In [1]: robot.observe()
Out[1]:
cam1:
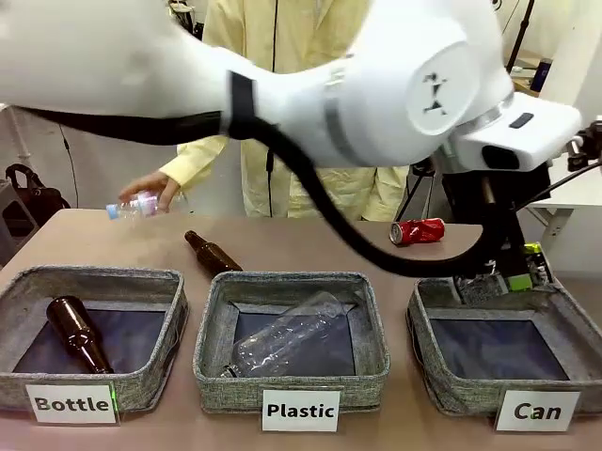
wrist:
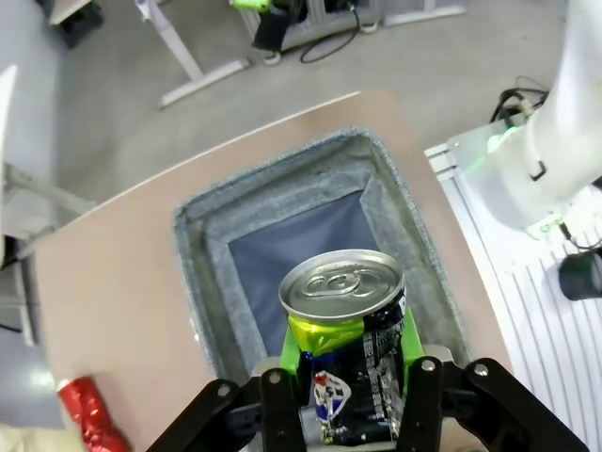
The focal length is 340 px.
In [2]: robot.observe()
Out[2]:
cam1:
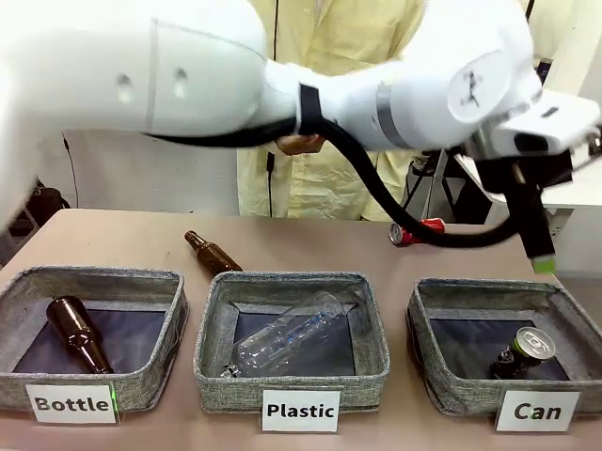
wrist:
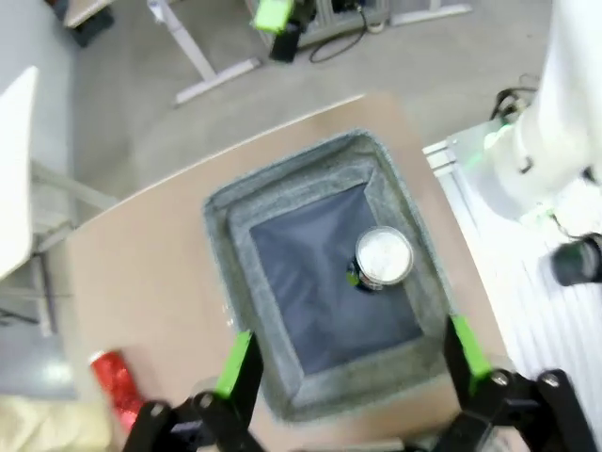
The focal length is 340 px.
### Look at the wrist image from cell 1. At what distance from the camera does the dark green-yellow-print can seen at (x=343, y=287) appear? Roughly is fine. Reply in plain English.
The distance from the camera to the dark green-yellow-print can seen at (x=343, y=287) is 14 cm.

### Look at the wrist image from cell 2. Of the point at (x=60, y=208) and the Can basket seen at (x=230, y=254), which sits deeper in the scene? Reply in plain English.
Between the point at (x=60, y=208) and the Can basket seen at (x=230, y=254), the object deeper in the scene is the point at (x=60, y=208).

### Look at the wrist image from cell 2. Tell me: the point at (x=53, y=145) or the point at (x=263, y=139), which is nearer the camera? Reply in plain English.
In the comparison between the point at (x=53, y=145) and the point at (x=263, y=139), the closer to the camera is the point at (x=263, y=139).

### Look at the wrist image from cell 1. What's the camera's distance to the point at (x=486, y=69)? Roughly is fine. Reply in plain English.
The point at (x=486, y=69) is at a depth of 128 cm.

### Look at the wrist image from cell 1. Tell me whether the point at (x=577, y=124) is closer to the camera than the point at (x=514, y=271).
Yep

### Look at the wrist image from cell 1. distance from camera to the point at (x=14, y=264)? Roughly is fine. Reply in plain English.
The camera sees the point at (x=14, y=264) at a depth of 142 cm.

